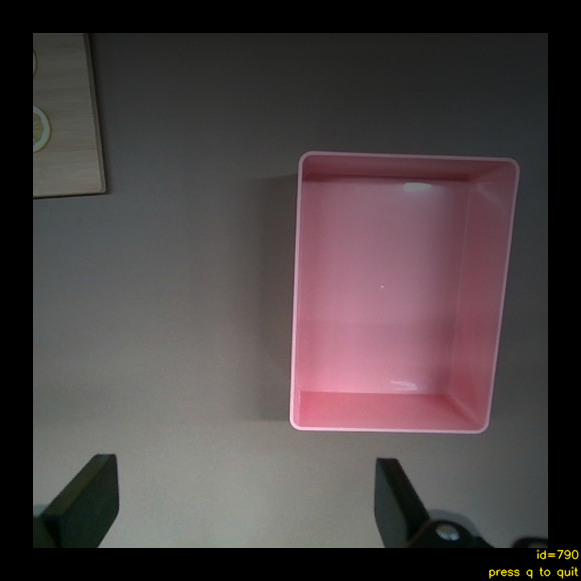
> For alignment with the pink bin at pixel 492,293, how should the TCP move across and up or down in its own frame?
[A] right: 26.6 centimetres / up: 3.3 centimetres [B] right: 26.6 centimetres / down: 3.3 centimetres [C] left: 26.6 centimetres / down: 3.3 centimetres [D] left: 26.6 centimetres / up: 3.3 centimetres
A
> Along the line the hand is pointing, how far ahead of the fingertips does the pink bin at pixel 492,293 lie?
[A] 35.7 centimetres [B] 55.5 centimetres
A
